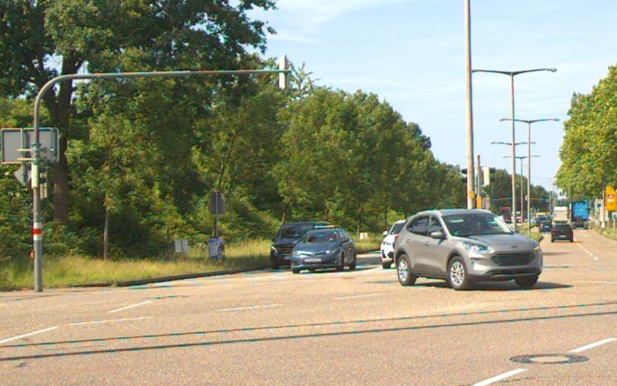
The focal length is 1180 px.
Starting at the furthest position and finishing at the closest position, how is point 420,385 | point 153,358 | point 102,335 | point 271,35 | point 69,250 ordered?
1. point 271,35
2. point 69,250
3. point 102,335
4. point 153,358
5. point 420,385

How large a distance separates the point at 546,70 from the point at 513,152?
196 inches

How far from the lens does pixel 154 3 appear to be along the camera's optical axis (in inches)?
1998

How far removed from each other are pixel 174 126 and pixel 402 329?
30.5 m

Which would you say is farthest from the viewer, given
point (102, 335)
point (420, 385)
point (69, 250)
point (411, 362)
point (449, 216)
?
point (69, 250)

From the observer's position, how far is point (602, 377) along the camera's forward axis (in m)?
11.0

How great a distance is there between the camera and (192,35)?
165 feet

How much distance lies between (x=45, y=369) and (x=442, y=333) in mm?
5226

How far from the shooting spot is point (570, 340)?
14.3 meters

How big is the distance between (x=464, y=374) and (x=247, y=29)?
40702 mm

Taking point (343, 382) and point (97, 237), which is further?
point (97, 237)

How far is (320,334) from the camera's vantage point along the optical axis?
16.2 m

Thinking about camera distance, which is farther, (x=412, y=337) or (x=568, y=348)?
(x=412, y=337)

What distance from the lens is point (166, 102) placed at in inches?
1752

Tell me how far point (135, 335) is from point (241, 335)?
5.80 feet

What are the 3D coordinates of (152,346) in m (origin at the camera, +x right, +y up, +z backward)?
(-1.97, -1.86, -15.46)

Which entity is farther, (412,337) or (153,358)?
(412,337)

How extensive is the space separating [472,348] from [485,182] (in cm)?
2362

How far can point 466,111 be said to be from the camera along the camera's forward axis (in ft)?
113

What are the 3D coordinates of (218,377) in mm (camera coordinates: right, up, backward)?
(-893, -1759, -12056)

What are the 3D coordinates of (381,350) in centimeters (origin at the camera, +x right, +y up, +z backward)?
(86, -177, -1400)

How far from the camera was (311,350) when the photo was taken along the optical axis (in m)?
14.2

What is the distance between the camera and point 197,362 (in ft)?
44.3
